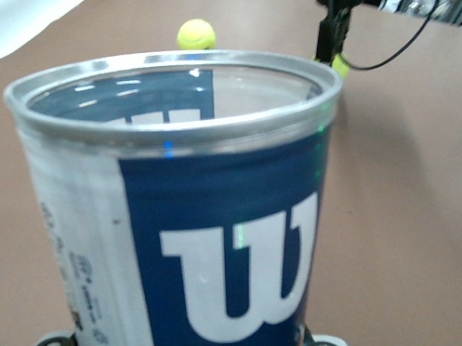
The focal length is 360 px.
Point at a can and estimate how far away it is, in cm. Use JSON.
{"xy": [177, 162], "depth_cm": 5.9}
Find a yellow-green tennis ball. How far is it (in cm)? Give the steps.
Position in the image: (195, 33)
Opposite edges: (177, 35), (214, 33)
Span in the image = sqrt((214 - 177)^2 + (35 - 33)^2) = 37 px
Real span ≈ 6.4 cm
Depth = focal length * real span / span in the image = 360 * 6.4 / 37 = 62.3 cm
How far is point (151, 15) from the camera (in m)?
0.770
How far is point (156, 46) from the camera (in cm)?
68.0
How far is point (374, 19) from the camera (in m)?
0.969
